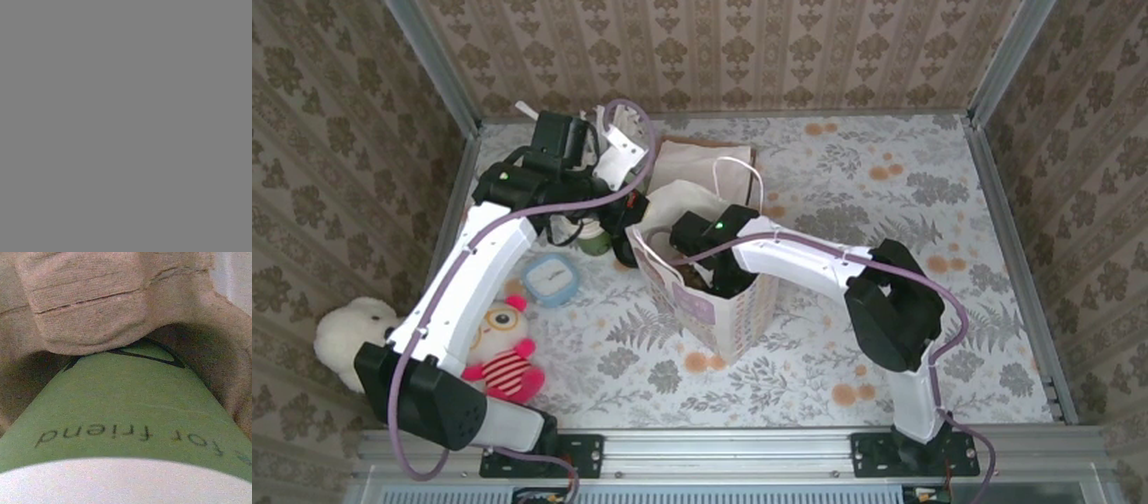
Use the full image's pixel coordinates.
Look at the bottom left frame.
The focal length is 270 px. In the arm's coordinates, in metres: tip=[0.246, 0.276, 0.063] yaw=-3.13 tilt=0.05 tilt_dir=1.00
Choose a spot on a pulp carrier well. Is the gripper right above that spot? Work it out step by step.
Pulp carrier well: pixel (82, 302)
Going straight down, the gripper lands at: (115, 397)
Error right in the picture ≈ -0.009 m
Error up in the picture ≈ 0.057 m
Picture right, in the arm's axes = (cos(yaw), sin(yaw)) = (cos(-3.13), sin(-3.13)) = (-1.000, -0.012)
Picture up, in the arm's axes = (-sin(yaw), cos(yaw)) = (0.012, -1.000)
Move = error right × picture right + error up × picture up = -0.009 × (-1.000, -0.012) + 0.057 × (0.012, -1.000) = (0.010, -0.057) m
Goal = tip + move = (0.246, 0.276) + (0.010, -0.057) = (0.256, 0.219) m
Length of the move = √(0.010² + (-0.057)²) = 0.058 m
Lined up (within 0.02 m)? 0.058 ≥ 0.02, so no
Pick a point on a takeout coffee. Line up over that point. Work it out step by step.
Takeout coffee: pixel (123, 417)
Going straight down, the gripper lands at: (115, 397)
Error right in the picture ≈ 0.002 m
Error up in the picture ≈ 0.038 m (measured in the arm's xy plane; from this camera angle, the point appears below the landing spot)
Picture right, in the arm's axes = (cos(yaw), sin(yaw)) = (cos(-3.13), sin(-3.13)) = (-1.000, -0.012)
Picture up, in the arm's axes = (-sin(yaw), cos(yaw)) = (0.012, -1.000)
Move = error right × picture right + error up × picture up = 0.002 × (-1.000, -0.012) + 0.038 × (0.012, -1.000) = (-0.002, -0.038) m
Goal = tip + move = (0.246, 0.276) + (-0.002, -0.038) = (0.244, 0.238) m
Length of the move = √((-0.002)² + (-0.038)²) = 0.038 m
Already lined up (within 0.02 m)? 0.038 ≥ 0.02, so no
